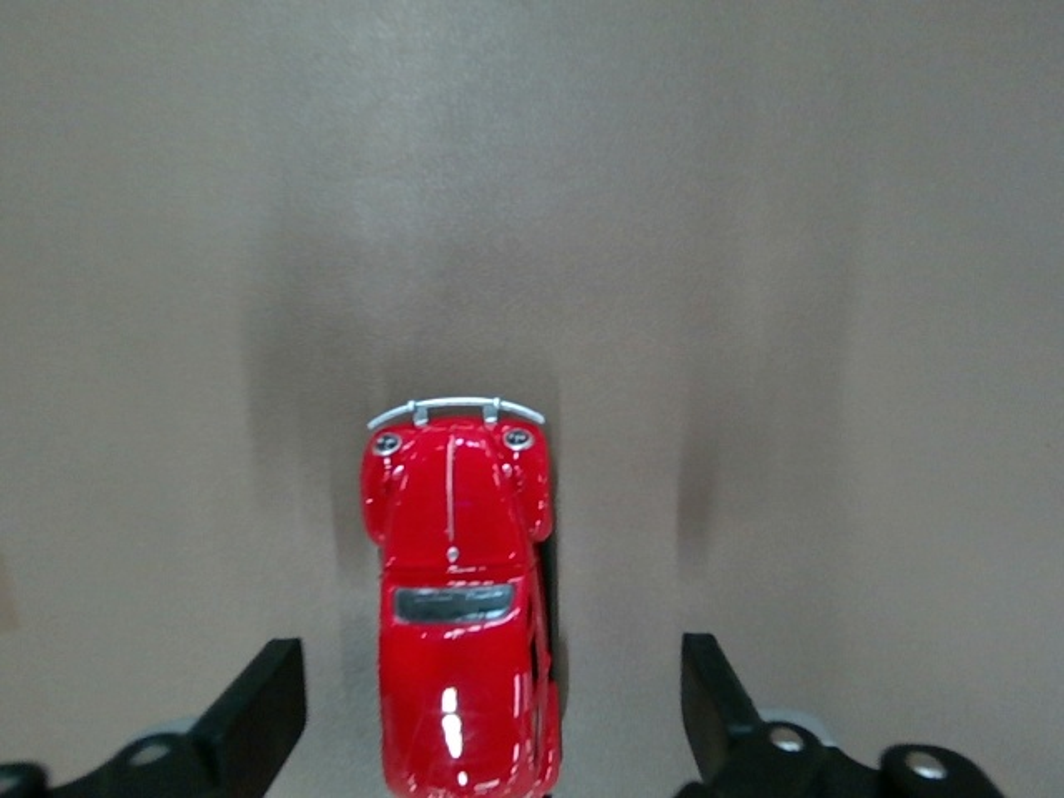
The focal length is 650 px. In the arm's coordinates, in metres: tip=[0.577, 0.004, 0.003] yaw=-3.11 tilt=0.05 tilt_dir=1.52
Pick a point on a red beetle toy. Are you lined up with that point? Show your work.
Red beetle toy: pixel (459, 582)
Where the gripper would land: (496, 649)
Error right in the picture ≈ -0.006 m
Error up in the picture ≈ 0.025 m
Picture right, in the arm's axes = (cos(yaw), sin(yaw)) = (cos(-3.11), sin(-3.11)) = (-1.000, -0.032)
Picture up, in the arm's axes = (-sin(yaw), cos(yaw)) = (0.032, -1.000)
Move = error right · picture right + error up · picture up = -0.006 · (-1.000, -0.032) + 0.025 · (0.032, -1.000) = (0.007, -0.025) m
Goal = tip + move = (0.577, 0.004) + (0.007, -0.025) = (0.584, -0.021) m
Length of the move = √(0.007² + (-0.025)²) = 0.026 m
Lined up (within 0.02 m)? 0.026 ≥ 0.02, so no
